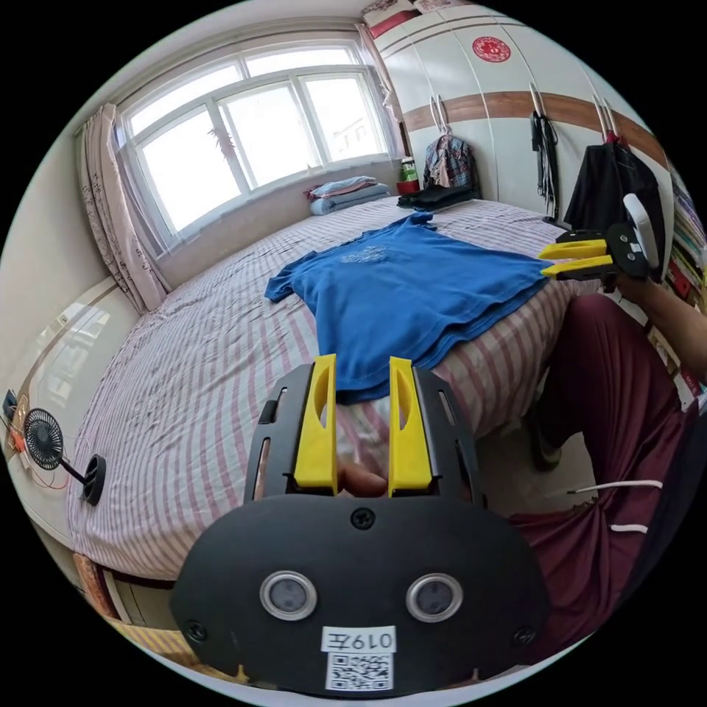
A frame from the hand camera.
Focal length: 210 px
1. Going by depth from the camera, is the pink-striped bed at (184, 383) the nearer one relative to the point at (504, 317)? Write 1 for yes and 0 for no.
0
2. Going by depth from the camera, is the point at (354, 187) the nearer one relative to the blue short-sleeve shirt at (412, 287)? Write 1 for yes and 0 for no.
0
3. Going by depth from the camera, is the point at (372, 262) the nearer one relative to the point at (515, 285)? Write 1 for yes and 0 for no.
0
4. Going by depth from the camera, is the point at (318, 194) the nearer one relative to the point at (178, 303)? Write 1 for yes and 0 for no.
0
